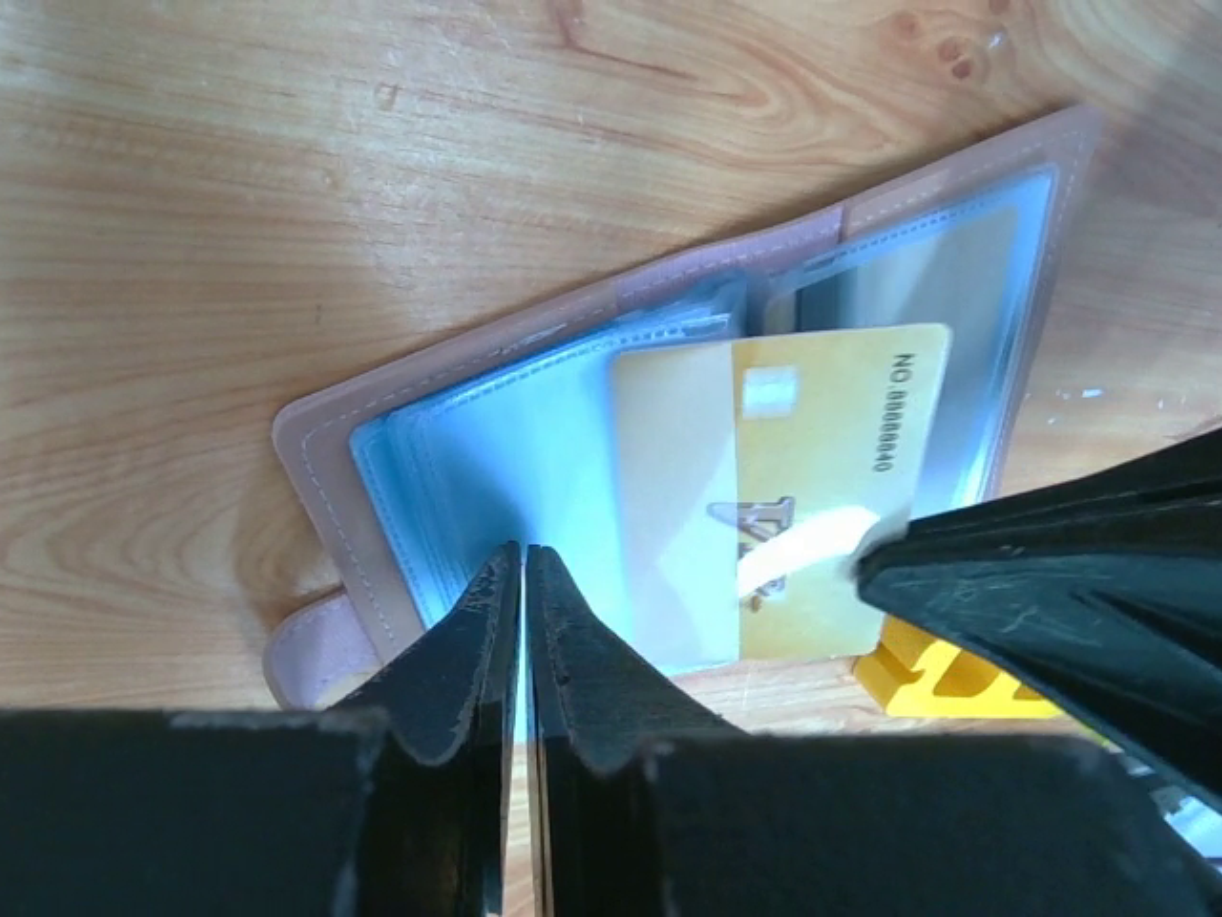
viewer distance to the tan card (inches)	5.7
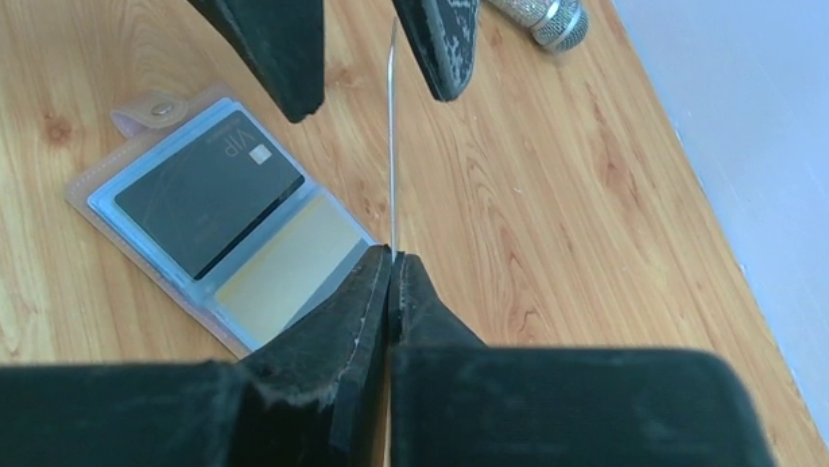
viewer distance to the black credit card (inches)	11.2
